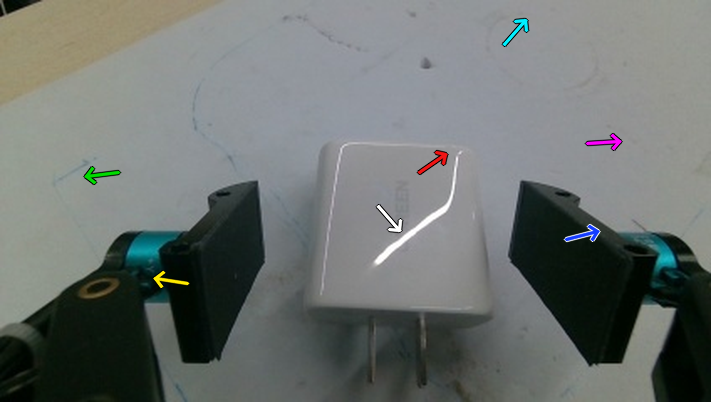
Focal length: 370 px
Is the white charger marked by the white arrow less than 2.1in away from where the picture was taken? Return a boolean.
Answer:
false
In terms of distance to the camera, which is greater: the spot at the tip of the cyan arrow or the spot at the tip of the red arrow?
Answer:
the spot at the tip of the cyan arrow
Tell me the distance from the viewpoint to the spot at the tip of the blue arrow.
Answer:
2.8in
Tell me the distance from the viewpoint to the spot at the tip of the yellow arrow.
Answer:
2.8in
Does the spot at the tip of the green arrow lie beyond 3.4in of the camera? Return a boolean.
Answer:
true
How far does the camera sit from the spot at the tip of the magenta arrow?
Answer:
5.6in
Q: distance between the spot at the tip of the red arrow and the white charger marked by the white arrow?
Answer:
1.1in
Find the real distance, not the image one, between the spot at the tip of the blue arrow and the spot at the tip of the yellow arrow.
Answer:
3.5in
